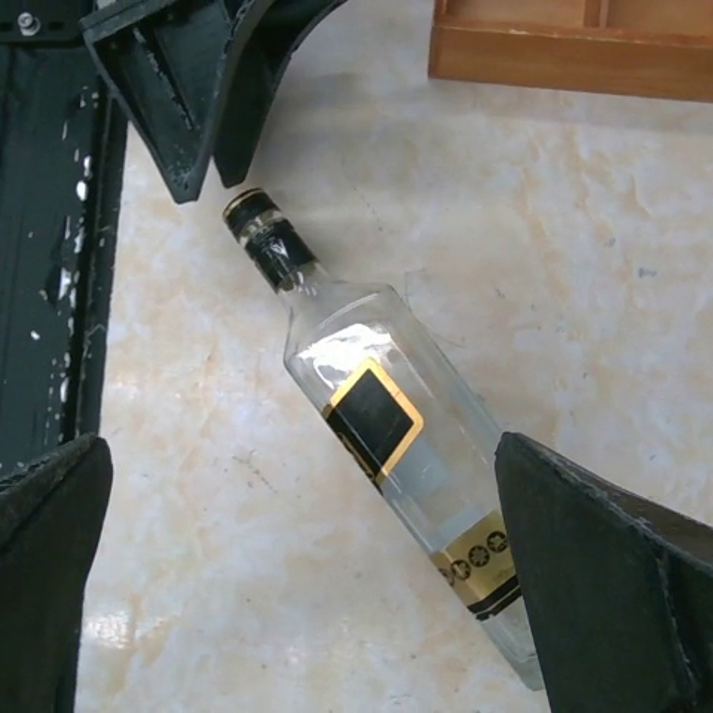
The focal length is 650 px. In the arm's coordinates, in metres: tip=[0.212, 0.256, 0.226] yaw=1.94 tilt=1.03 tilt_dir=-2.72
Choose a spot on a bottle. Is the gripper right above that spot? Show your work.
Bottle: pixel (397, 404)
Going straight down, the gripper lands at: (341, 458)
Offset right in the image ≈ 0.028 m
Offset up in the image ≈ 0.023 m
Image right, in the arm's axes = (cos(yaw), sin(yaw)) = (cos(1.94), sin(1.94)) = (-0.361, 0.933)
Image up, in the arm's axes = (-sin(yaw), cos(yaw)) = (-0.933, -0.361)
Move = offset right · image right + offset up · image up = 0.028 · (-0.361, 0.933) + 0.023 · (-0.933, -0.361) = (-0.032, 0.018) m
Goal = tip + move = (0.212, 0.256) + (-0.032, 0.018) = (0.180, 0.274) m
Length of the move = √((-0.032)² + 0.018²) = 0.037 m
Lined up (within 0.02 m)? 0.037 ≥ 0.02, so no
